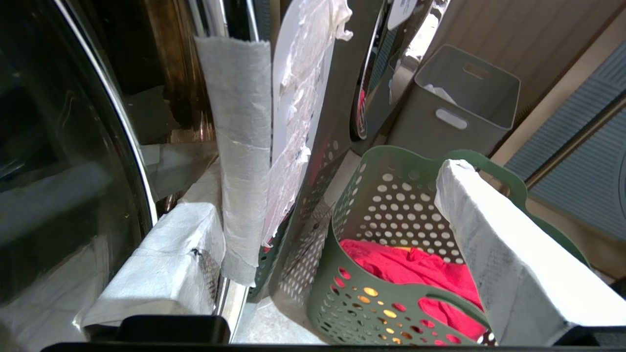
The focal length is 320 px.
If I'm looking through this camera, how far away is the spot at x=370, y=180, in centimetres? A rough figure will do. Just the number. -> 56
